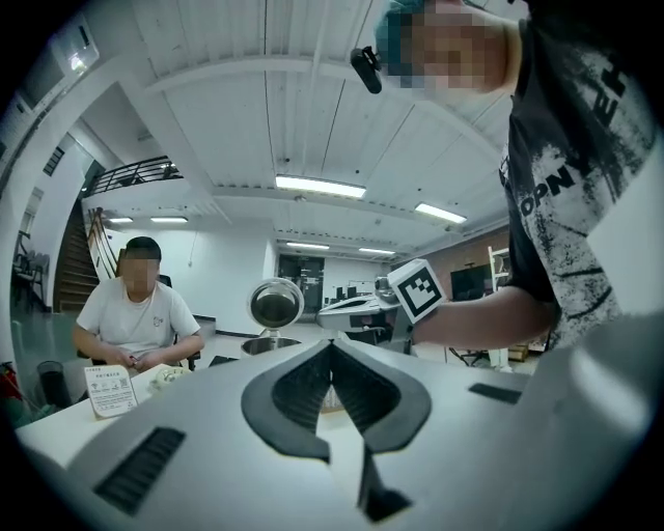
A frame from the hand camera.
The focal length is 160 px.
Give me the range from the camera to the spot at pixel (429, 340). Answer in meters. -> The camera depth at the spot at pixel (429, 340) is 0.21 metres.
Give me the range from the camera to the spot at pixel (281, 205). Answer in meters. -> The camera depth at the spot at pixel (281, 205) is 3.14 metres.
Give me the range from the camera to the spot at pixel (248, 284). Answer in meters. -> The camera depth at the spot at pixel (248, 284) is 3.37 metres.
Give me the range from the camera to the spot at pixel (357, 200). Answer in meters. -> The camera depth at the spot at pixel (357, 200) is 2.87 metres.
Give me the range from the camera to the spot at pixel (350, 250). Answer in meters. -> The camera depth at the spot at pixel (350, 250) is 4.83 metres.
